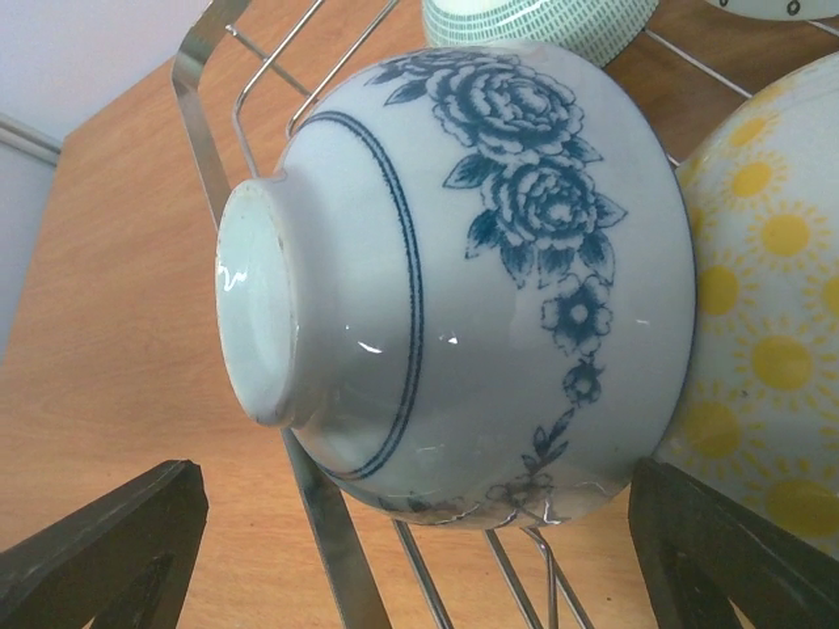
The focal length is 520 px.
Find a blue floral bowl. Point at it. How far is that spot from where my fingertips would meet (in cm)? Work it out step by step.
Where the fingertips would meet: at (419, 493), depth ≈ 9.5 cm
Blue floral bowl: at (455, 288), depth ≈ 7.4 cm
Forward = object depth - fingertip depth = 7.4 - 9.5 = -2.1 cm
Right of the fingertips ≈ 0.5 cm
Down from the fingertips ≈ -3.7 cm
Total distance = sqrt(forward^2 + right^2 + down^2) = sqrt((-2.1)^2 + 0.5^2 + (-3.7)^2) = 4.3 cm
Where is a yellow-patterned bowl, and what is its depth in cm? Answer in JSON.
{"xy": [753, 431], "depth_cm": 7.6}
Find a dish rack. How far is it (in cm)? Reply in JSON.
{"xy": [359, 603], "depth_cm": 11.5}
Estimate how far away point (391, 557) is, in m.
0.233
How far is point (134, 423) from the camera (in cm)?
38.7
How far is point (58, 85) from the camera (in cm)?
59.6
